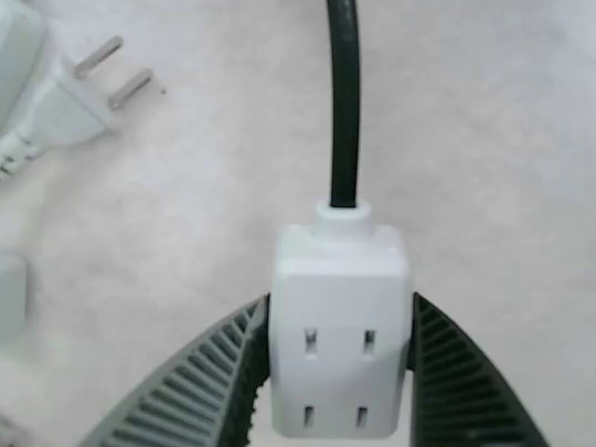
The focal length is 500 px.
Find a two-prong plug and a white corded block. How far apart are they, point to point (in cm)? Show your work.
Two-prong plug: pixel (71, 113), depth: about 14.0 cm
White corded block: pixel (340, 294), depth: about 10.5 cm
Offset in the image plane: about 8.6 cm
Depth offset = 14.0 - 10.5 = 3.5 cm
Total distance = sqrt(offset in the image plane^2 + depth offset^2) = sqrt(8.6^2 + 3.5^2) = 9.3 cm
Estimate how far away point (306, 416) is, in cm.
11.6
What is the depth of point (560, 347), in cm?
15.8
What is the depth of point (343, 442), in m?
0.176
